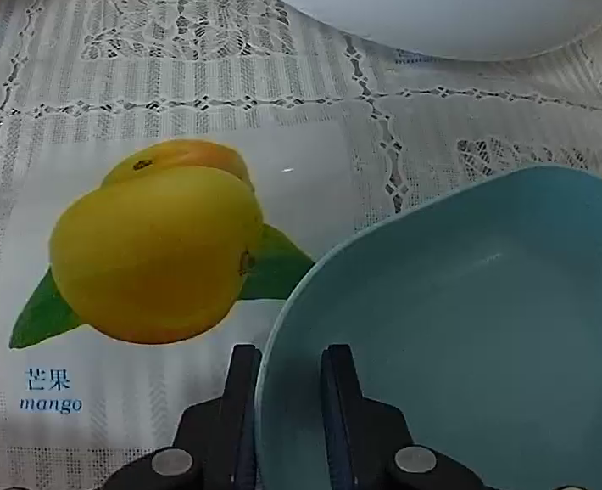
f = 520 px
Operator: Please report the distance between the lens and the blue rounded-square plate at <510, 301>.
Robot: 14.3 cm from the camera.
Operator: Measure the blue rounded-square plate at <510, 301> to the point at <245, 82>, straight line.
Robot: Best guess: 10.9 cm.
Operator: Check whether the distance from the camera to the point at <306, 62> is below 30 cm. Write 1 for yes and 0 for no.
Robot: 1
